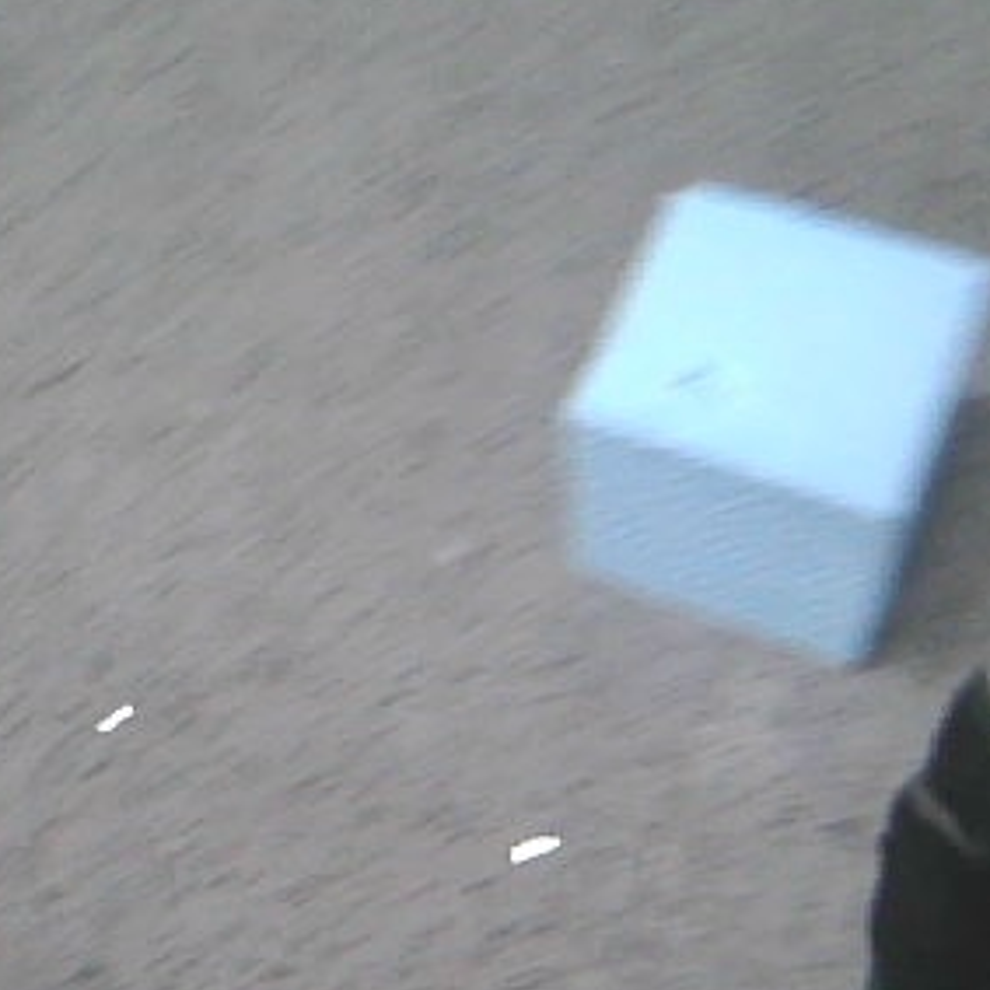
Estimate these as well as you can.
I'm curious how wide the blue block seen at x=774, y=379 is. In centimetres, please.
Approximately 6.2 cm
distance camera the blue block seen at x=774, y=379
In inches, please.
Approximately 12.2 in
